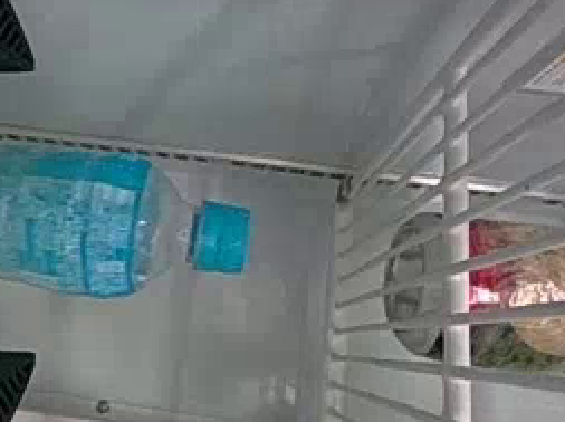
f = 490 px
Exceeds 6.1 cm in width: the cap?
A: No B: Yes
A
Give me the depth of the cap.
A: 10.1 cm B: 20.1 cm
B
